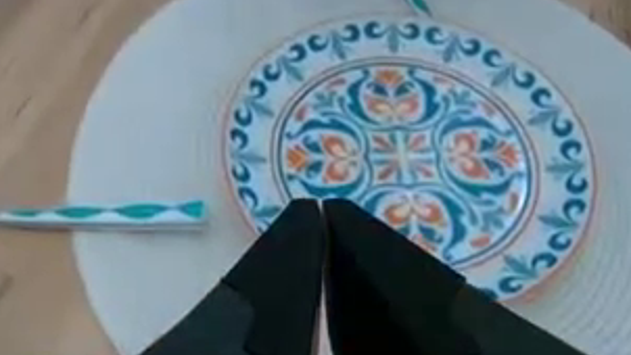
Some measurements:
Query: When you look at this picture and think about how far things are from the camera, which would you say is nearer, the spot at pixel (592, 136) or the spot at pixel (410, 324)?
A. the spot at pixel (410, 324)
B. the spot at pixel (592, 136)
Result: A
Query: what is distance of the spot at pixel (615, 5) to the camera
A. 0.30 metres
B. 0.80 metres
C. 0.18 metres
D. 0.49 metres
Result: D
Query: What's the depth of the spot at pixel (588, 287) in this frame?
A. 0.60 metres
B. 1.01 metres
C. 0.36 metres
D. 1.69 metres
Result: C
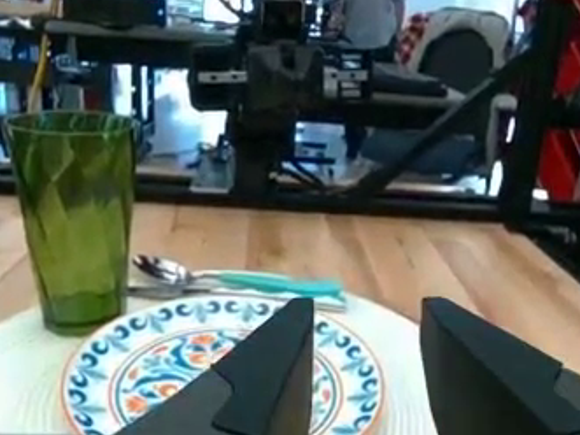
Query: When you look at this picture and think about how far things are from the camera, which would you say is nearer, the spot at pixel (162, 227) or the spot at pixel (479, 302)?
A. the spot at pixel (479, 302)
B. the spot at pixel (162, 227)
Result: A
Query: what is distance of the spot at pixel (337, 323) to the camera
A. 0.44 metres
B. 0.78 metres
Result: A
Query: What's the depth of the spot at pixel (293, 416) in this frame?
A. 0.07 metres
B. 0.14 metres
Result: A
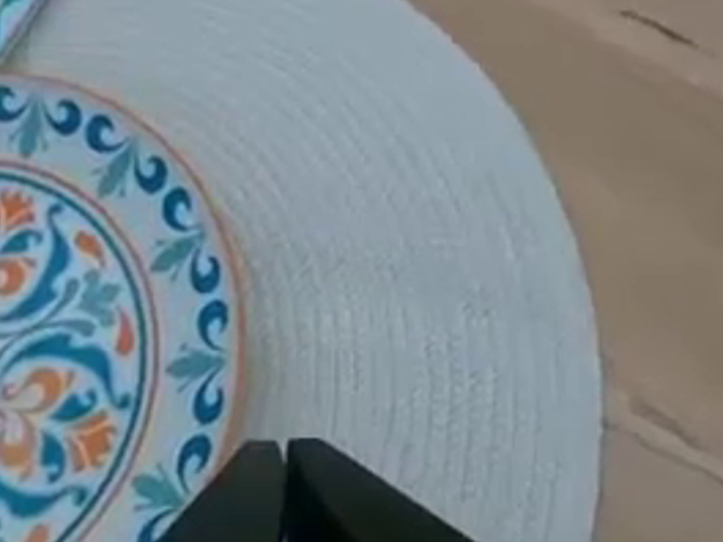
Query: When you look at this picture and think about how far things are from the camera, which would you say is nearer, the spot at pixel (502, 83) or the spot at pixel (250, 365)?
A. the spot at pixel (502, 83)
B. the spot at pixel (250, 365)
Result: B
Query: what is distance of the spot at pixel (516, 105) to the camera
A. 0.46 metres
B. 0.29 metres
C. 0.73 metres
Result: B
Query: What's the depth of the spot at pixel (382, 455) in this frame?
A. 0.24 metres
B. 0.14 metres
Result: A
